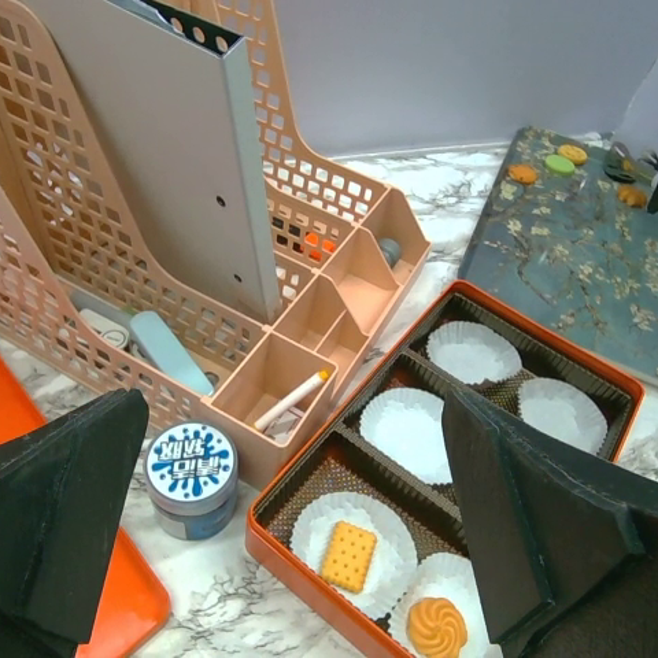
What's the forward offset of the round blue-and-white tin at (x=191, y=466) from the fingertips along the tool axis? In inches, please.
3.4 inches
can u tell if the orange round cookie at (x=435, y=627) is left or right of gripper
right
Work out how far the gripper fingertips are from the yellow-orange square cookie at (x=352, y=544). In inches, please.
11.5 inches
How far should you strafe to line up with the round blue-and-white tin at (x=191, y=466)? In inches, please.
left 3.1 inches
